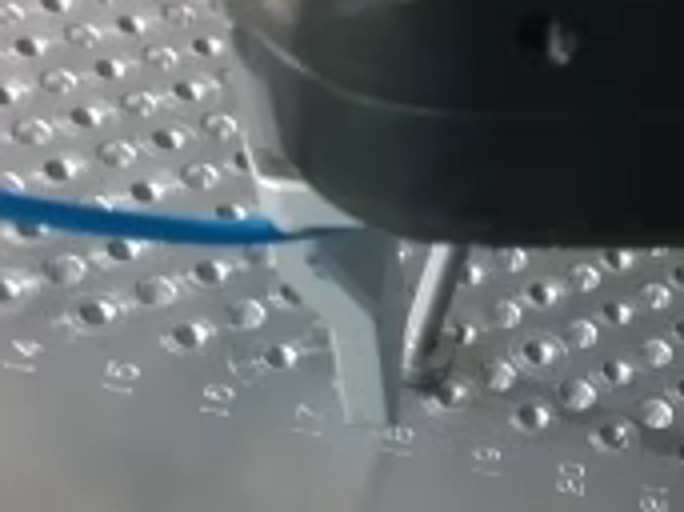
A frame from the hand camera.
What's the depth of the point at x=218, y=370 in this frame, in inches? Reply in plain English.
The distance between the lens and the point at x=218, y=370 is 10.7 in.
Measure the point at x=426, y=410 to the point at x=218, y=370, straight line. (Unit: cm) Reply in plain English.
The distance from the point at x=426, y=410 to the point at x=218, y=370 is 4.7 cm.
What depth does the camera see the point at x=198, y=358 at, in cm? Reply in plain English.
Seen from the camera, the point at x=198, y=358 lies at a depth of 27.4 cm.
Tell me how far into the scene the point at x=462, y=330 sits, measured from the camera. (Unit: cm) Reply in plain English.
Relative to the camera, the point at x=462, y=330 sits at a depth of 29.3 cm.
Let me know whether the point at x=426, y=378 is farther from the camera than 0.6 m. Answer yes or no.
no
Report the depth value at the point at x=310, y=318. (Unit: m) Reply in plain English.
The point at x=310, y=318 appears at a camera distance of 0.287 m.
